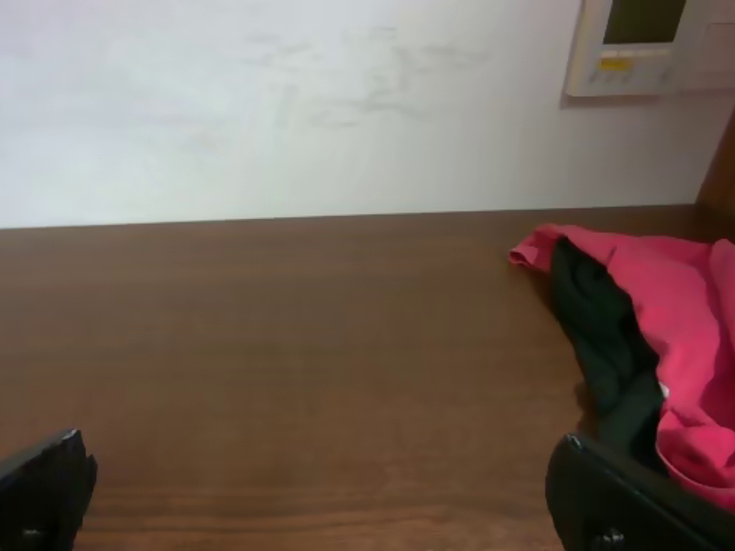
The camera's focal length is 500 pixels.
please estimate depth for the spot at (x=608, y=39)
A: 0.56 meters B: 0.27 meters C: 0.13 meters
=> A
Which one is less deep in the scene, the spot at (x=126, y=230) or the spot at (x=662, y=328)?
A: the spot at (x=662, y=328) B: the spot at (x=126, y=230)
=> A
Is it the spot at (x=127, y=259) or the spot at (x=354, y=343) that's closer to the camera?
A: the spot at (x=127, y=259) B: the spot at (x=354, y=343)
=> B
